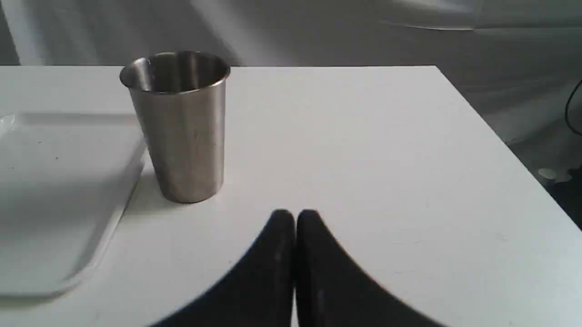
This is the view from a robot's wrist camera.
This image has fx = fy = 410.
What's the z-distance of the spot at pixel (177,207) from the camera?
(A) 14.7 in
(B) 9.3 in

A

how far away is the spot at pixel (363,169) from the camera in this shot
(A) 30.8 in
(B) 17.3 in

B

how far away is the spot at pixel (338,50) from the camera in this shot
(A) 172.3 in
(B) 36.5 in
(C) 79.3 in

B

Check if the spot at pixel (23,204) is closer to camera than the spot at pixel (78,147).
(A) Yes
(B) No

A

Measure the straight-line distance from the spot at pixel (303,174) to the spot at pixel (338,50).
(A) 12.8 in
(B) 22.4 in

B

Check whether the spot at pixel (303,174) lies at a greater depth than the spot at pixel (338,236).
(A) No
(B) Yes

B

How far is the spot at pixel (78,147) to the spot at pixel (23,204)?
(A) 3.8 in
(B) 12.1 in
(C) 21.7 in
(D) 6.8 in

A

